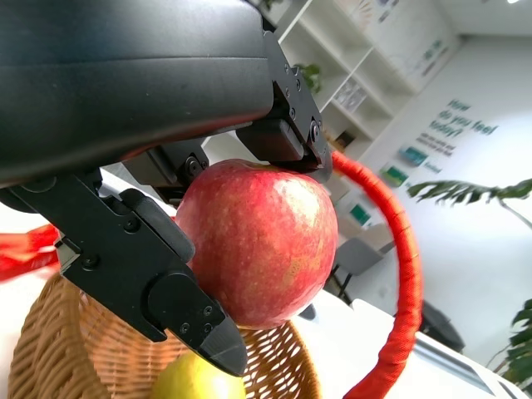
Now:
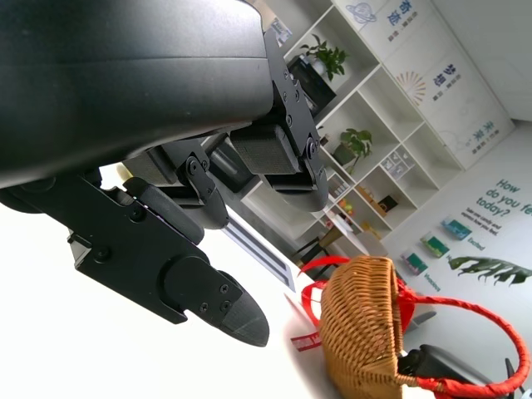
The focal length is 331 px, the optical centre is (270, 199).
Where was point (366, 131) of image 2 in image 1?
[314, 65]
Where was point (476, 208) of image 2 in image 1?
[430, 131]
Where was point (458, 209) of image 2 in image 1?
[413, 136]
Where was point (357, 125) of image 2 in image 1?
[304, 58]
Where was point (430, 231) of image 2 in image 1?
[388, 161]
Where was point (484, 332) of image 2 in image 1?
[444, 250]
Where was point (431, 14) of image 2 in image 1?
out of view
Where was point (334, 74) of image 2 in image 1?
[272, 3]
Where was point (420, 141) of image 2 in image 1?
[370, 69]
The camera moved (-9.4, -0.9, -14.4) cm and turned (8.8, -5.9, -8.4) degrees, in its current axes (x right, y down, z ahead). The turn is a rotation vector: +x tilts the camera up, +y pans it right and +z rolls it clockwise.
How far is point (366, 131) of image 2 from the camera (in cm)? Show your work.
Match in image 1: (314, 65)
Lens distortion: small
With the camera's turn undone = (314, 65) rotated by (-8.8, 5.9, 8.4) degrees = (361, 129)
Shift in x = 361 - 366 = -5 px, too small to triangulate
Depth by eye ≈ 400.9 cm
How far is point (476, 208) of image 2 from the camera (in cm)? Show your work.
Match in image 1: (430, 131)
Lens distortion: small
With the camera's turn undone = (430, 131) rotated by (-8.8, 5.9, 8.4) degrees = (477, 208)
Shift in x = 477 - 476 = 1 px, too small to triangulate
Depth by eye ≈ 331.9 cm
